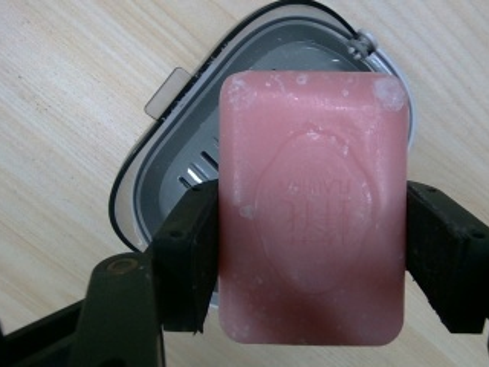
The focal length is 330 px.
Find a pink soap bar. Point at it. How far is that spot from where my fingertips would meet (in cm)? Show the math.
Where the fingertips would meet: at (306, 202), depth ≈ 11.2 cm
Pink soap bar: at (314, 173), depth ≈ 8.4 cm
Ahead = object depth - fingertip depth = 8.4 - 11.2 = -2.8 cm
Right of the fingertips ≈ 0.0 cm
Down from the fingertips ≈ -0.9 cm
Distance = sqrt(ahead^2 + right^2 + down^2) = sqrt((-2.8)^2 + 0.0^2 + (-0.9)^2) = 2.9 cm
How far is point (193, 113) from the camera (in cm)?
14.6
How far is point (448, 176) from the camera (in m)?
0.188
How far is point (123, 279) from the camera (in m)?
0.063
